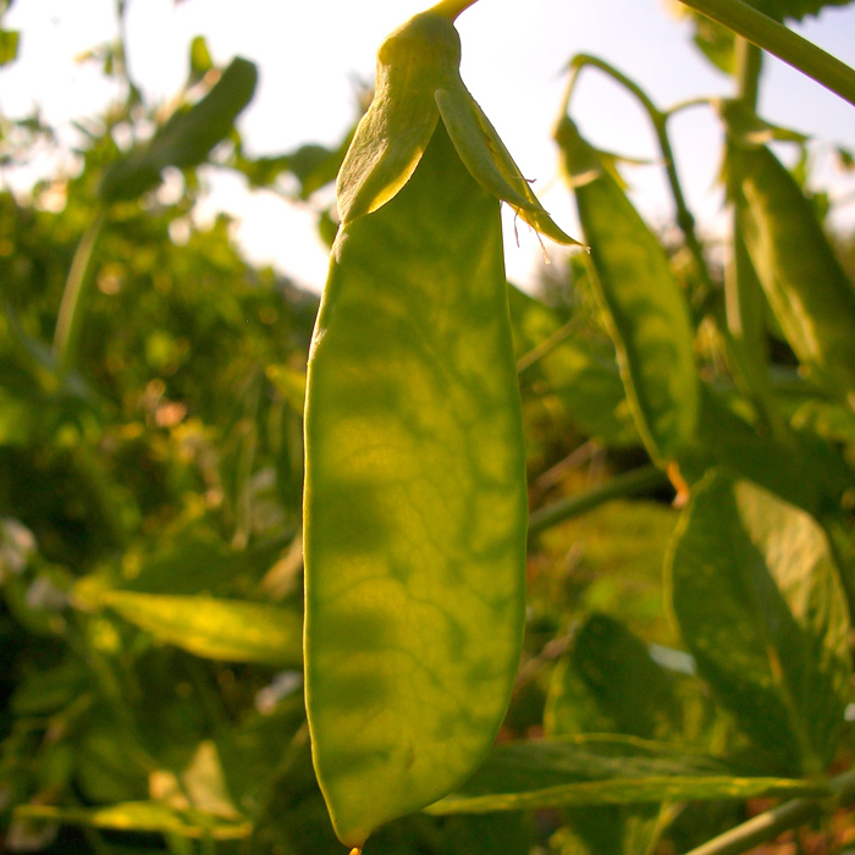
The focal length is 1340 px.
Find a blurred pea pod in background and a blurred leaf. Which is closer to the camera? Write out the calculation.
Blurred pea pod in background: pixel (636, 302), depth ≈ 20.8 cm
Blurred leaf: pixel (606, 776), depth ≈ 18.0 cm
Comparison: 18.0 < 20.8
Answer: blurred leaf
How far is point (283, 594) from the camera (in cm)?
27.9
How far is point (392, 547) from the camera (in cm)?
14.9
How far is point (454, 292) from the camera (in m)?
0.154
